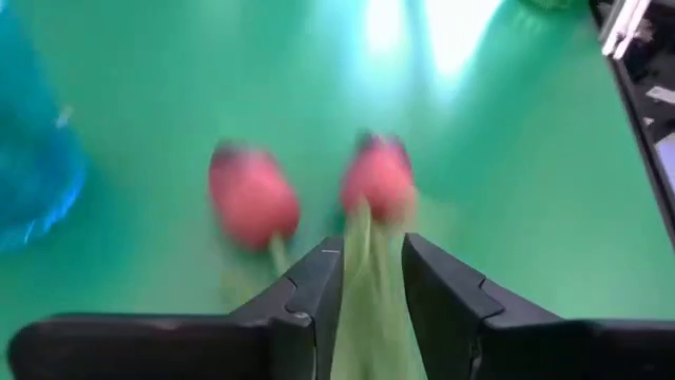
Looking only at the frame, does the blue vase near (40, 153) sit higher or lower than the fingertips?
higher
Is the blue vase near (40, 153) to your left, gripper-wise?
yes
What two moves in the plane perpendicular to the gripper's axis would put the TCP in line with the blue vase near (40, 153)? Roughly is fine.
5 in to the left; 1 in up
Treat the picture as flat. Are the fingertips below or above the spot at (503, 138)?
below
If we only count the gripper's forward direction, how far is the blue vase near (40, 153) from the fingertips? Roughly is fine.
around 1 in
